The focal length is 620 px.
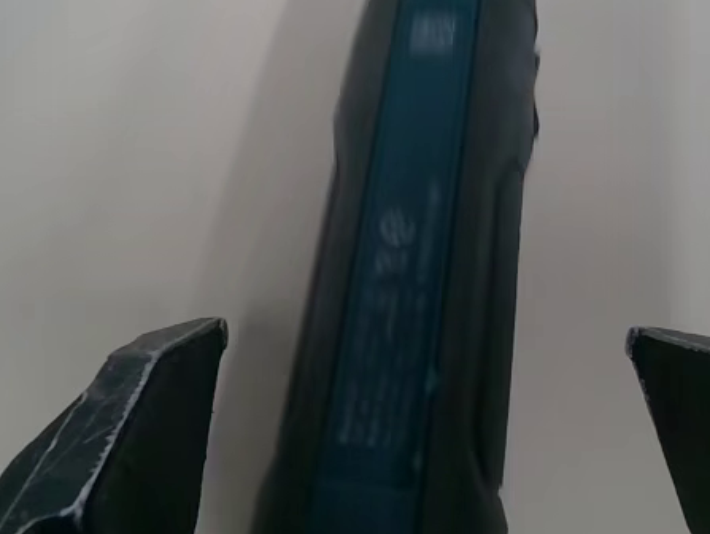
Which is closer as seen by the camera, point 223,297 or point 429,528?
point 429,528

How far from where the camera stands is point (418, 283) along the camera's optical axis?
3.33 inches

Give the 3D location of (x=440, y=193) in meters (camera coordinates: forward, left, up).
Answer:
(0.091, -0.013, 0.011)

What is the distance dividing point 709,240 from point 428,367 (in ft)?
0.25

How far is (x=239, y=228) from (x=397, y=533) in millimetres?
67

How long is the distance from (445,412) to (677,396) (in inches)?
1.36

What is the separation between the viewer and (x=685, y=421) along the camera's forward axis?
83mm

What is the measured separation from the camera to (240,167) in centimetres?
12.5

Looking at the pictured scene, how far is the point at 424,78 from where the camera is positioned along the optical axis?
99mm

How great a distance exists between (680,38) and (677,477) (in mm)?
102

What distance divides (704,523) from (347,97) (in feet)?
0.27

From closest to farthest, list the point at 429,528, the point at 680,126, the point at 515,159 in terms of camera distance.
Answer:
the point at 429,528, the point at 515,159, the point at 680,126

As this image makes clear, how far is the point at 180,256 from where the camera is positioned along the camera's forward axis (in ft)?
0.39

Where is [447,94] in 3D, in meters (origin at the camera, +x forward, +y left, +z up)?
(0.097, -0.015, 0.027)

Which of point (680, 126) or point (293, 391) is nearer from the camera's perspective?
point (293, 391)

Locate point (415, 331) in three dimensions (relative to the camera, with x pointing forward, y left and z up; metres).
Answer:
(0.082, -0.008, -0.009)

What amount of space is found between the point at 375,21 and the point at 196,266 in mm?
55

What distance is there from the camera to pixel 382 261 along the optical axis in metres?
0.09

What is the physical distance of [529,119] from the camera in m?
0.11

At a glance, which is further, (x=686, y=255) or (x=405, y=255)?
(x=686, y=255)

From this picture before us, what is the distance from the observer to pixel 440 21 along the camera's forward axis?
0.338 ft

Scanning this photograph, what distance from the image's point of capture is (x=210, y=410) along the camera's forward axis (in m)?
0.10

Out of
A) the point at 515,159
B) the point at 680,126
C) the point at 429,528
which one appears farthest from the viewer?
the point at 680,126
